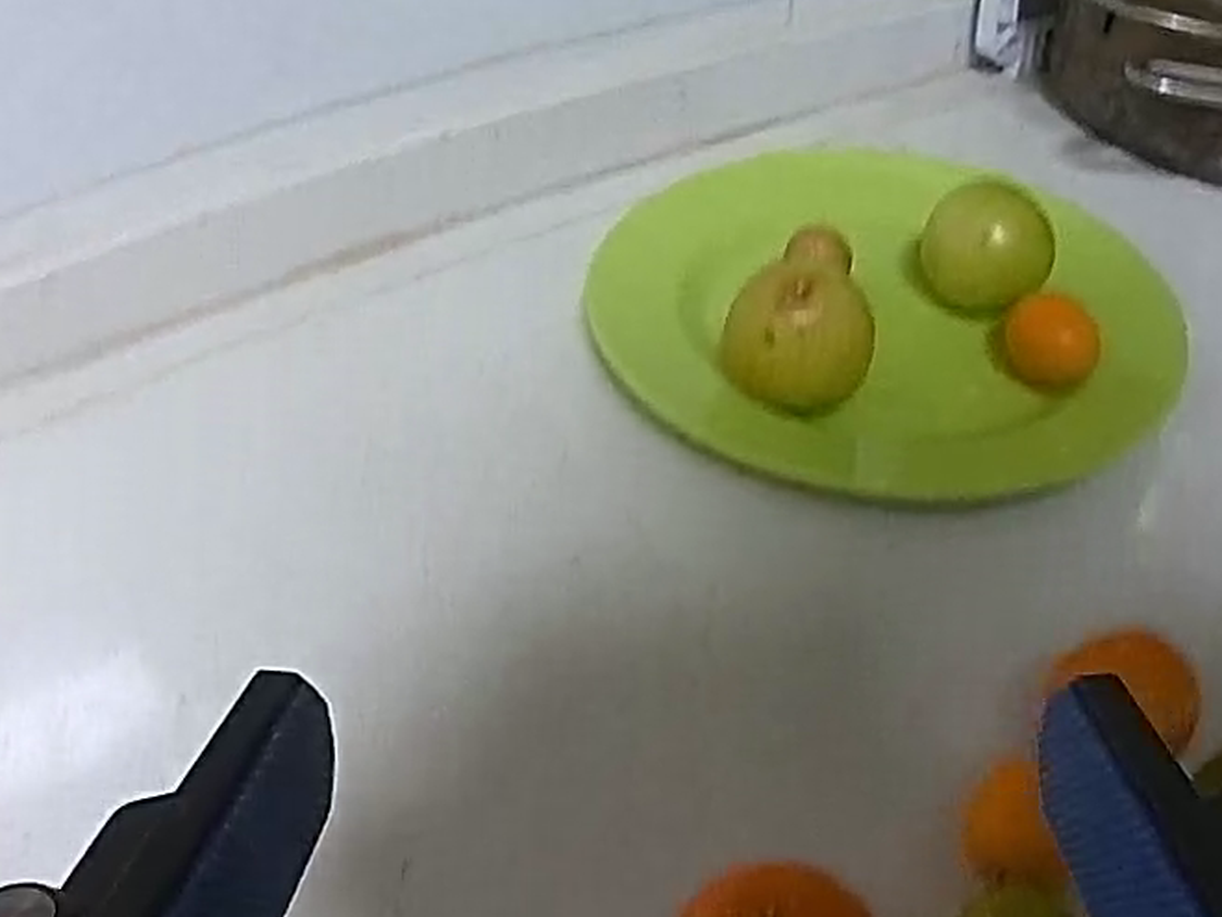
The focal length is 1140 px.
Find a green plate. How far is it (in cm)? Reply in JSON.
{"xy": [939, 423], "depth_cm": 36.9}
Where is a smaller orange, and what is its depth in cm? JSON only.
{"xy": [1011, 841], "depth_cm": 22.8}
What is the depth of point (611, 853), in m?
0.252
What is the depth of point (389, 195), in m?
0.453
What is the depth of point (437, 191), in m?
0.465
